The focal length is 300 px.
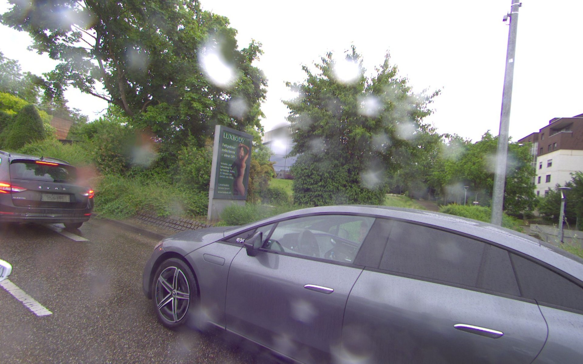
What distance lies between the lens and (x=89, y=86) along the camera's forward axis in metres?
14.3

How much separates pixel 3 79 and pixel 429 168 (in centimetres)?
5449

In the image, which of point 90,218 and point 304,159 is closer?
point 90,218

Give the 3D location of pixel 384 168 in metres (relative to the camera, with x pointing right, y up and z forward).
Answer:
(2.46, 0.56, 8.01)

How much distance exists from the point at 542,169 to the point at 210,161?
226 feet

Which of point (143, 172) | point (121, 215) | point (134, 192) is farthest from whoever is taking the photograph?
point (143, 172)

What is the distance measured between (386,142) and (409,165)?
0.92 metres

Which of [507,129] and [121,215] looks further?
[121,215]

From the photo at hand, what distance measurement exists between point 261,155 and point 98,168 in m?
11.6

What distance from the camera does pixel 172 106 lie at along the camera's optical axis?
465 inches

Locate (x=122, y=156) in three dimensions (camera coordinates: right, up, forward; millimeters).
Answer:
(-6720, 1258, 11832)

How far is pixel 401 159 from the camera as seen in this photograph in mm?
7628

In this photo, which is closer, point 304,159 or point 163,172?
point 304,159

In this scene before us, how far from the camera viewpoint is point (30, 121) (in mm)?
21068

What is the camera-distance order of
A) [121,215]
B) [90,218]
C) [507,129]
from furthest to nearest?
[121,215], [90,218], [507,129]

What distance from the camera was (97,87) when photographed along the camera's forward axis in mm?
15118

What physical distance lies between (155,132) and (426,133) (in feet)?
30.0

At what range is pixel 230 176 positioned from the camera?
8579 millimetres

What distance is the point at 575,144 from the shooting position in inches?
1981

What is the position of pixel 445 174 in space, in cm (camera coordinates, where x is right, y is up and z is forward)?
(2585, 250, 5058)

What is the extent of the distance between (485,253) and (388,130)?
5.06 meters

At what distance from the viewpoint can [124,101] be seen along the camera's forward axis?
11.6 metres

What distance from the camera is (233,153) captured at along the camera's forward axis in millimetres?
8602
